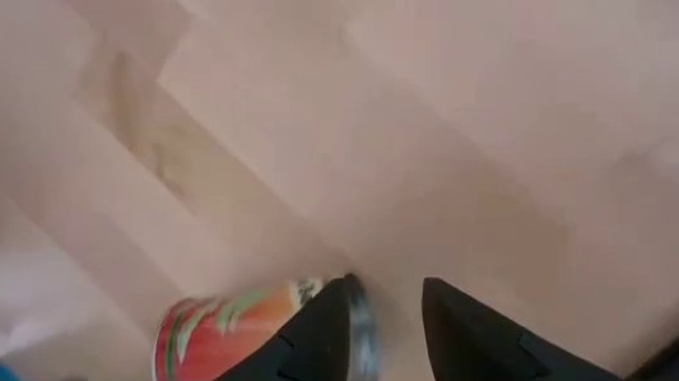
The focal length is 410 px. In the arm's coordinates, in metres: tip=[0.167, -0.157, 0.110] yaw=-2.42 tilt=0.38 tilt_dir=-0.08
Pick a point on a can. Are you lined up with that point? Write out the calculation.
Can: pixel (215, 329)
Going straight down, the gripper lands at: (431, 241)
Offset right in the picture ~ -0.097 m
Offset up in the picture ~ -0.040 m
Picture right, in the arm's axes = (cos(yaw), sin(yaw)) = (cos(-2.42), sin(-2.42)) = (-0.751, -0.661)
Picture up, in the arm's axes = (-sin(yaw), cos(yaw)) = (0.661, -0.751)
Move = offset right * picture right + offset up * picture up = -0.097 * (-0.751, -0.661) + (-0.040) * (0.661, -0.751) = (0.046, 0.094) m
Goal = tip + move = (0.167, -0.157) + (0.046, 0.094) = (0.213, -0.063) m
Distance to move = sqrt(0.046**2 + 0.094**2) = 0.105 m
Lined up (within 0.02 m)? 0.105 >= 0.02, so no
